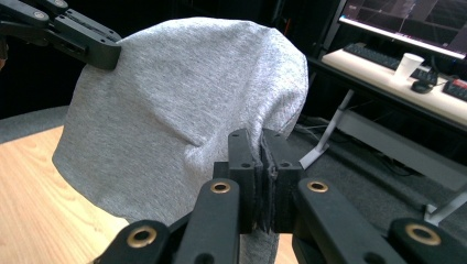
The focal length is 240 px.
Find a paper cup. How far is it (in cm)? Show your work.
Position in the image: (406, 66)
Edge pixels: (402, 79), (414, 55)
Size in pixels = √((414 − 402)² + (79 − 55)²) = 27 px
Real size ≈ 10.7 cm
Depth = focal length × real size / size in pixels = 240 × 10.7 / 27 = 95.1 cm
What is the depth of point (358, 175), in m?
1.645
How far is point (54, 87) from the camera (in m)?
1.402
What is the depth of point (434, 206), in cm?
155.7
